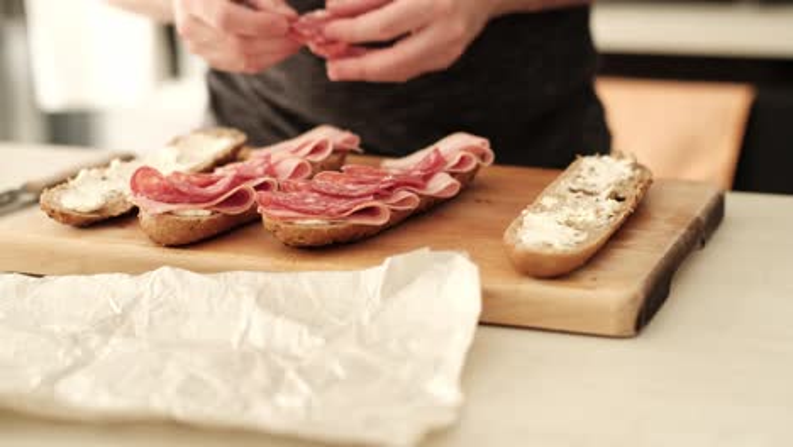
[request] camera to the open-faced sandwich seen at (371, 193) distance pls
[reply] 1.28 metres
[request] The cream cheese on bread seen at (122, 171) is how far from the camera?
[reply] 1.41 metres
